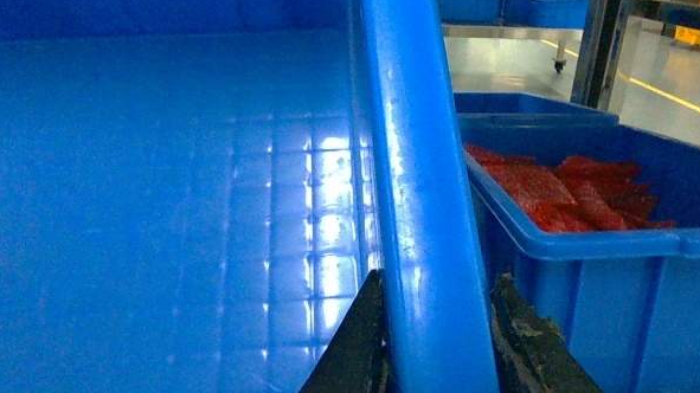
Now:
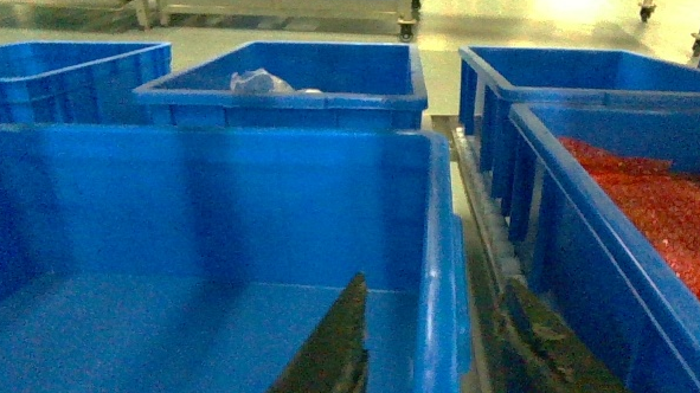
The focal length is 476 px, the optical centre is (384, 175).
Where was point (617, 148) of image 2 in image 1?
[502, 150]
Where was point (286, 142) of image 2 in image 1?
hidden
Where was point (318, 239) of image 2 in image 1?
hidden
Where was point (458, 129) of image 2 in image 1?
hidden
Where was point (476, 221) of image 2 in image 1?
hidden
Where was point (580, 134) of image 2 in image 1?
[478, 143]
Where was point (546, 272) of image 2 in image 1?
hidden
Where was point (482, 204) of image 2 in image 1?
hidden
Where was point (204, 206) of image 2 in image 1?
hidden
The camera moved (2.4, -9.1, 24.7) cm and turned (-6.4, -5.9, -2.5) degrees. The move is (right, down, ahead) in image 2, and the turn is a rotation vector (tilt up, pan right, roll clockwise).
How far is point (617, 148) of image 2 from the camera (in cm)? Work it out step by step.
Match in image 1: (502, 150)
Lens distortion: small
Without the rotation = (502, 150) rotated by (6.4, 5.9, 2.5) degrees = (560, 101)
Shift in x = 560 − 617 = -57 px
Pixels from centre = 560 − 384 = 176 px
Depth = (focal length × move right − pixels from centre × move ahead) / shift = (476 × 2.4 − 176 × 24.7) / (-57) = (1142.4 − 4347.2) / (-57) = -3204.8 / (-57) = 56.2 cm
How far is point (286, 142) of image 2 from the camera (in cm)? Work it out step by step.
Match in image 1: hidden, so can't triangulate
Depth ≈ 40.9 cm
